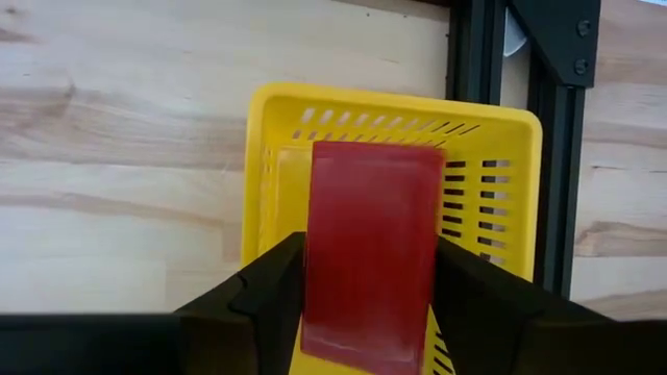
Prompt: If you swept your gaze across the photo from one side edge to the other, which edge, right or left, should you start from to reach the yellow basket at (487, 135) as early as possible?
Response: right

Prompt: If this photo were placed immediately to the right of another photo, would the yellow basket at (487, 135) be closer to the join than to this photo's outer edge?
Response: no

